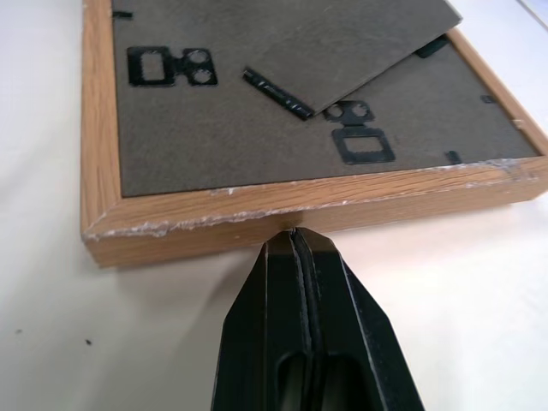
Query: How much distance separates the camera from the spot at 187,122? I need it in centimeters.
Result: 9.7 cm.
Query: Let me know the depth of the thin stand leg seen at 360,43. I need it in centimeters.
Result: 14.0 cm.
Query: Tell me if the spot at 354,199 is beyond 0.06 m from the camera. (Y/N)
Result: Y.
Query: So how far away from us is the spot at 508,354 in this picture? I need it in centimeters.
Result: 11.4 cm.
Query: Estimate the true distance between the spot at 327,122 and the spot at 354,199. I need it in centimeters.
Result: 3.1 cm.
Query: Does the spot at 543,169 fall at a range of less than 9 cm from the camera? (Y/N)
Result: N.
